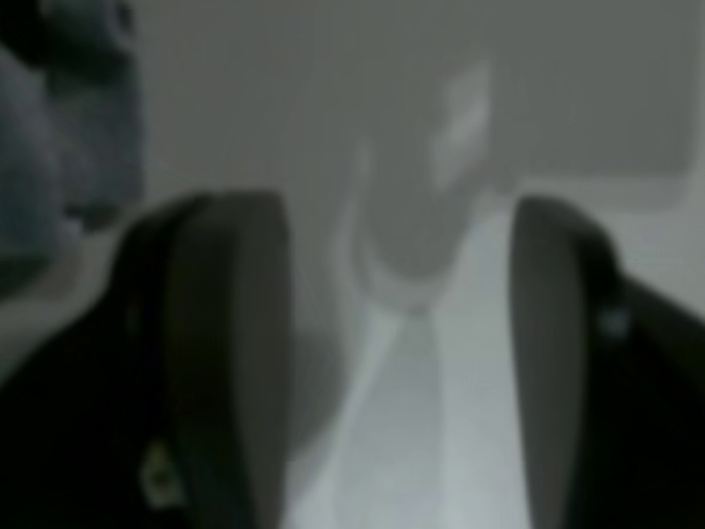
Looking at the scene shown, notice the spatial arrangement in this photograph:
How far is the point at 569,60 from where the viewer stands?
13.6 cm

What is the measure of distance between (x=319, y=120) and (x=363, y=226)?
0.02 meters

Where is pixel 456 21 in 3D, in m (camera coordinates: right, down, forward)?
(0.016, -0.037, 0.135)

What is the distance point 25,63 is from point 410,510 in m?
0.10

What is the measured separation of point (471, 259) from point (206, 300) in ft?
0.23

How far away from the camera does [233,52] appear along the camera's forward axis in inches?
5.39

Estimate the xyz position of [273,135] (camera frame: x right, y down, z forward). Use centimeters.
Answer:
(-1.2, -2.0, 14.0)

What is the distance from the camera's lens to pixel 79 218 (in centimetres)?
14.0

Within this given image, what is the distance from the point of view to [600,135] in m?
0.14

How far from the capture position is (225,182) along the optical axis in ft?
0.46

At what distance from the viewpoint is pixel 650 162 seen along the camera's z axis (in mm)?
140

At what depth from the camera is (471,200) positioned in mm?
142

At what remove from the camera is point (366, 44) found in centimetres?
13.6

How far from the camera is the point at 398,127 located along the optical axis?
0.14 m

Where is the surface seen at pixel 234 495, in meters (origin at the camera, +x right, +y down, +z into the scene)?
(-0.012, 0.024, 0.088)

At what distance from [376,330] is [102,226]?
0.157 feet

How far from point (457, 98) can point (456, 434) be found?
0.191 ft

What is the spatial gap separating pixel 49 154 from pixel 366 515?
8.4 centimetres
